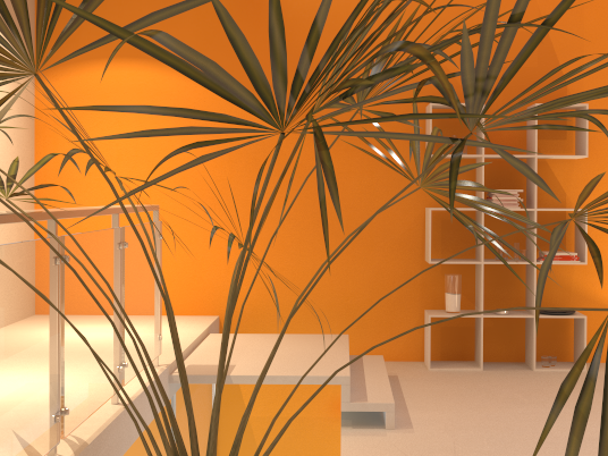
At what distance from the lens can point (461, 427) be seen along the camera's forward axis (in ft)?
18.7

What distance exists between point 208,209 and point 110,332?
3.60 metres

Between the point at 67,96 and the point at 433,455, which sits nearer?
the point at 433,455

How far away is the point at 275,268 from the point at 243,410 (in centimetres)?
115

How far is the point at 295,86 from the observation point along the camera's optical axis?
182 centimetres

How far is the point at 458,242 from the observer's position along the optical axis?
7.88 m

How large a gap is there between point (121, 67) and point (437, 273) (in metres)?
2.97

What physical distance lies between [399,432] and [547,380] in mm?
1957

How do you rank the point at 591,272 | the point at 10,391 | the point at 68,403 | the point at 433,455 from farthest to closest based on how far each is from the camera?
1. the point at 591,272
2. the point at 433,455
3. the point at 68,403
4. the point at 10,391

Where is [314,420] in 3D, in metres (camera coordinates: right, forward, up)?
(0.09, 7.97, -1.52)

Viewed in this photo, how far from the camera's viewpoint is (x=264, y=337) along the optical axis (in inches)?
281

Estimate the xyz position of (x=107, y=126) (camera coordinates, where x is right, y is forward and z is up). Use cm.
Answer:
(-155, 796, 80)

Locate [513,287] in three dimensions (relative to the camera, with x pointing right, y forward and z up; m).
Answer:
(1.65, 7.88, -0.47)

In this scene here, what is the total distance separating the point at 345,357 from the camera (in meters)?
6.26

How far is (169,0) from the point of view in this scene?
7.90 meters

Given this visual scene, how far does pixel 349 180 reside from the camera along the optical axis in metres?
7.90

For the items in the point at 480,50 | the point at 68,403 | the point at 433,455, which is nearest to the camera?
the point at 480,50

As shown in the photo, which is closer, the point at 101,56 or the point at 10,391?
the point at 10,391

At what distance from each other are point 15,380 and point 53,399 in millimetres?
439

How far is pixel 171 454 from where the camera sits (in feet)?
8.40

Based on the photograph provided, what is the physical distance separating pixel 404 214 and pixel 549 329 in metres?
1.45

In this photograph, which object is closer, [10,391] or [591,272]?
[10,391]

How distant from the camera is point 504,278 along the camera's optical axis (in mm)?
7881
